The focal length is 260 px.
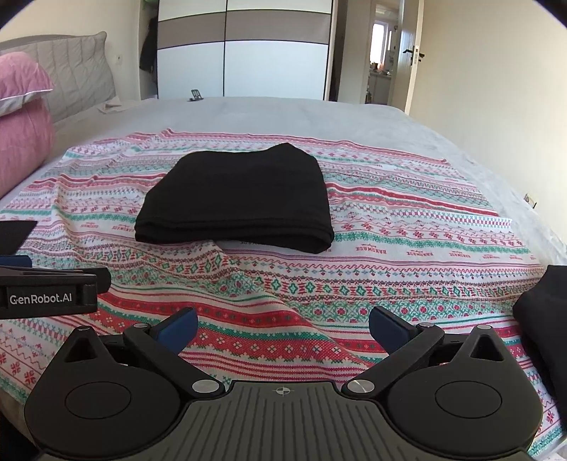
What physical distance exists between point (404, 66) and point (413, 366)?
2492mm

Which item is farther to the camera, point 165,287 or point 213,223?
point 213,223

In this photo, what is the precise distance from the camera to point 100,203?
0.36 meters

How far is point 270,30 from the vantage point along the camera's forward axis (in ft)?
5.25

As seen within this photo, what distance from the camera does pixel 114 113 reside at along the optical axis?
43.50 inches

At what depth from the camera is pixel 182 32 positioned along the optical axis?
1.62m

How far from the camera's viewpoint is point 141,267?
0.844ft

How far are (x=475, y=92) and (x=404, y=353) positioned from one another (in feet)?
6.16

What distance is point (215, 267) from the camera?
265 millimetres

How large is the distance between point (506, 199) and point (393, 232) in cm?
42.9

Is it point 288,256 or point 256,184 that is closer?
point 288,256

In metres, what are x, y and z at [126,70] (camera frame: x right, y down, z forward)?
(-1.350, -1.490, 1.587)

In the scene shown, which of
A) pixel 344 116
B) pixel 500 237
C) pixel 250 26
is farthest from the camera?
pixel 250 26

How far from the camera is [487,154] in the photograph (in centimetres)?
117.0

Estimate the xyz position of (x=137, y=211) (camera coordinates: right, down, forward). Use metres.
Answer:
(-0.224, -0.051, 0.358)

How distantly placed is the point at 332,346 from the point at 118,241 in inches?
11.05

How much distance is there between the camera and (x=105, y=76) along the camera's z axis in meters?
1.22
